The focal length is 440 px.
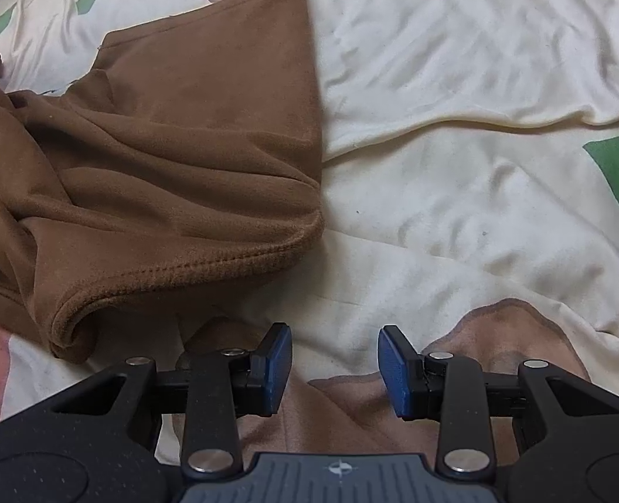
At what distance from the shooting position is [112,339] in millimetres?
208

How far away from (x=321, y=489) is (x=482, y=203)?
6.82 inches

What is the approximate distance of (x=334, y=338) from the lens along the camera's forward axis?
185mm

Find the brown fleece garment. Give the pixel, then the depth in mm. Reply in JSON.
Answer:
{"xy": [160, 162], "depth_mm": 223}

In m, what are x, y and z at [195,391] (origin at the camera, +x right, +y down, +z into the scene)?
(-0.022, 0.027, 0.078)

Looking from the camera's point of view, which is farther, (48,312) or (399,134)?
(399,134)

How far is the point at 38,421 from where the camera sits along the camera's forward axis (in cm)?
6.0

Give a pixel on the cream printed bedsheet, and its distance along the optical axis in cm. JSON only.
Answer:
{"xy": [465, 68], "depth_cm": 23.7}

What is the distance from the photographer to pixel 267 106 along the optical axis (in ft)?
0.806

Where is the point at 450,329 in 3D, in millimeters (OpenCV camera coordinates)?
(57, 32, 170)

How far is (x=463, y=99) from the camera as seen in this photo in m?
0.227

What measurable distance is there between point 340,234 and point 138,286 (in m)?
0.095

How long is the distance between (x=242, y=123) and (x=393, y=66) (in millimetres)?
98

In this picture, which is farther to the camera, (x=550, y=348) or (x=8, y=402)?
(x=8, y=402)

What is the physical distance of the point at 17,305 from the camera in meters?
0.224

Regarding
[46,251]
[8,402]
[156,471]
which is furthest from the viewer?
[8,402]

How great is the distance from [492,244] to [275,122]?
0.134 metres

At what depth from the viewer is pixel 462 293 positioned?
0.176 m

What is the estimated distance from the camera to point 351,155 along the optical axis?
0.227 m
